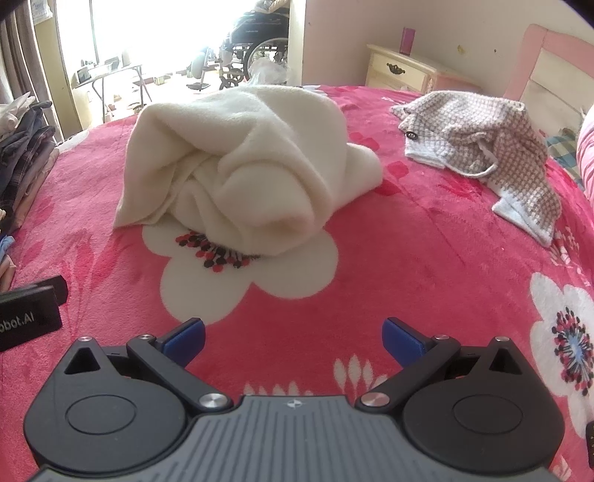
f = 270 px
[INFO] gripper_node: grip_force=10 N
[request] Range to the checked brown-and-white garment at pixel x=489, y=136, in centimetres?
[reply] 40.4 cm.
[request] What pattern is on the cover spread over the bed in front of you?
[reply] Large flowers
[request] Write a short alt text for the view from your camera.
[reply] A two-fingered gripper reaches over a bed where rumpled cloth items lie, with a bright doorway behind.
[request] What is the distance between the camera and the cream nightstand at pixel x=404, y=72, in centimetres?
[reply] 108.4 cm.
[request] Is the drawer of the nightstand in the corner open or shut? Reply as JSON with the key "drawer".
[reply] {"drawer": "shut"}
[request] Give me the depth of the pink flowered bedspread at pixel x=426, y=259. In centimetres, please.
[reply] 30.5 cm.
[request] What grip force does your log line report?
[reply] 10 N
